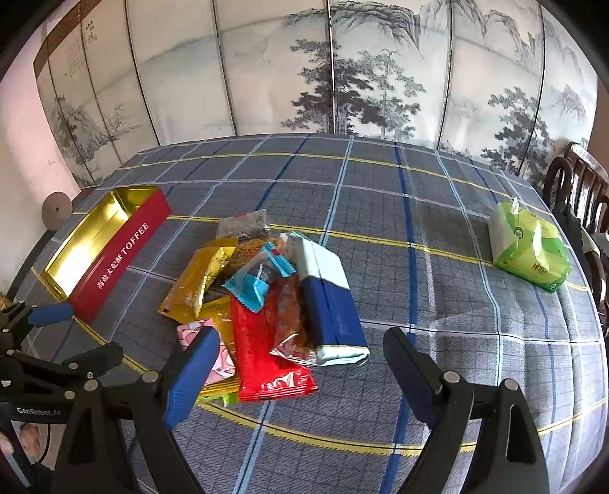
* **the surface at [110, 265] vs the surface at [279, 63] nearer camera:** the surface at [110, 265]
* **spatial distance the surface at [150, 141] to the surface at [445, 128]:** 155.5 cm
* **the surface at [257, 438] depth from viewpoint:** 14.0 cm
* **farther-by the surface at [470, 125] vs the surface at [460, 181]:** 33.8 cm
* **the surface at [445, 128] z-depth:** 75.8 cm
